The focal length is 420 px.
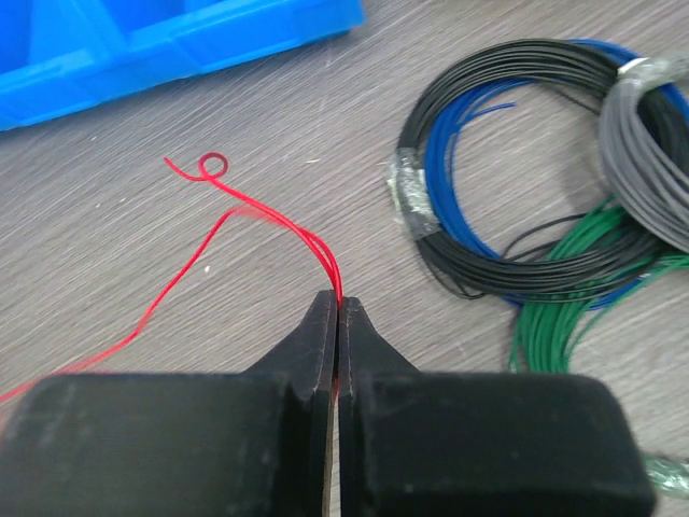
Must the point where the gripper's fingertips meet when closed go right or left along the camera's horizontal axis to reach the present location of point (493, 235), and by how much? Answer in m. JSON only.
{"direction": "right", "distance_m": 0.081}

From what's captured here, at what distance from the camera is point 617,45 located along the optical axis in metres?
0.226

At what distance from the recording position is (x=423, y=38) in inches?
10.40

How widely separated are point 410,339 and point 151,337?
0.535 feet

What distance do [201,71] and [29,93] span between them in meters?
0.118

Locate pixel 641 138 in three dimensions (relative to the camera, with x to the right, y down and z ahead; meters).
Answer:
(0.124, -0.050, 0.175)

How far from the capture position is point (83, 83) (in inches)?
10.81

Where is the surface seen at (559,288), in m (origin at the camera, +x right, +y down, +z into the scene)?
(0.095, 0.013, 0.188)

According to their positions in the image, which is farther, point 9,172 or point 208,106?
point 9,172

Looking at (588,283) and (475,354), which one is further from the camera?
(475,354)

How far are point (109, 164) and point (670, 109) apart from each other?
0.346 metres

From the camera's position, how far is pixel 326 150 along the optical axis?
0.864 feet

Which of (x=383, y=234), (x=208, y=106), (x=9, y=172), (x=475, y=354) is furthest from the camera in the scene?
(x=9, y=172)

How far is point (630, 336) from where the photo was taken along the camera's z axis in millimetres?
196

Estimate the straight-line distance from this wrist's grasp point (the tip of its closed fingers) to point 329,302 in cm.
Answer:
1.4

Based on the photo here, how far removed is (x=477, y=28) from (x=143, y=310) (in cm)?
27.5

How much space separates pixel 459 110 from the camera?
237mm

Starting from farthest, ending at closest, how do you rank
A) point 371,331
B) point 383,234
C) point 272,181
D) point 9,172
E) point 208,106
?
point 9,172 → point 208,106 → point 272,181 → point 383,234 → point 371,331

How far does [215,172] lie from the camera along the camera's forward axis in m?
0.282

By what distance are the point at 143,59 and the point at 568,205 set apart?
0.263 meters

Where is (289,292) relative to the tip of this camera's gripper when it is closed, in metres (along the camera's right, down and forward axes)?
(-0.031, 0.002, 0.099)

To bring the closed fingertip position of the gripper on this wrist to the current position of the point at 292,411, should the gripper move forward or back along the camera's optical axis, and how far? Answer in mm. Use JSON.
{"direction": "back", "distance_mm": 106}

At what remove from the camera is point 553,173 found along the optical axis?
8.79 inches

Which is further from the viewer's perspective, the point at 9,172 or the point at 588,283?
the point at 9,172

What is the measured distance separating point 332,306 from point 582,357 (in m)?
0.139

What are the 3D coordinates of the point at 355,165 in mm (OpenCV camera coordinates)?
(6, -56, 256)

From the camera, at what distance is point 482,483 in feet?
0.097
